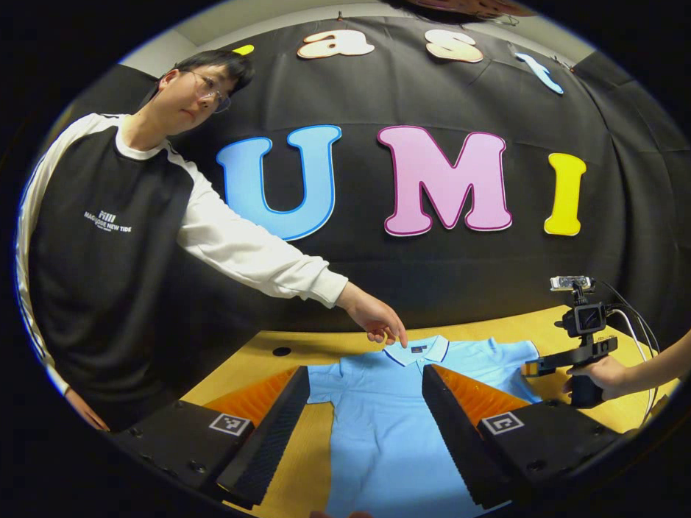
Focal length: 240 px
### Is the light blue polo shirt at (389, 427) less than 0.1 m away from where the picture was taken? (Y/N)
N.

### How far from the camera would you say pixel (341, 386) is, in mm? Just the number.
420

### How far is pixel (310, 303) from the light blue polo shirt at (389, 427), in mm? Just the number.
443

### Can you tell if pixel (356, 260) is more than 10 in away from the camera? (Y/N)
Y.

